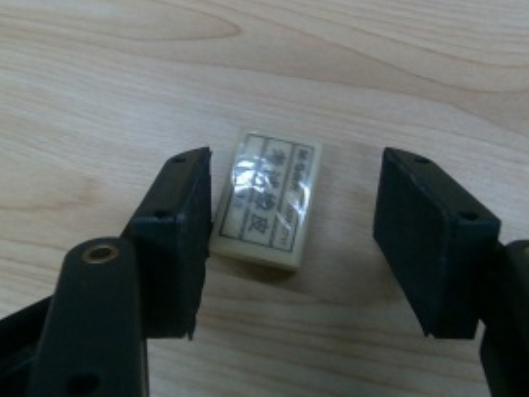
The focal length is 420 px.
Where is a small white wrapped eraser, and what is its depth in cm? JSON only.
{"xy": [266, 198], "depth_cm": 10.2}
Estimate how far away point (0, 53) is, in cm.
13.8
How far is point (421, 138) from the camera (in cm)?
11.9
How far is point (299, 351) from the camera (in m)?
0.10
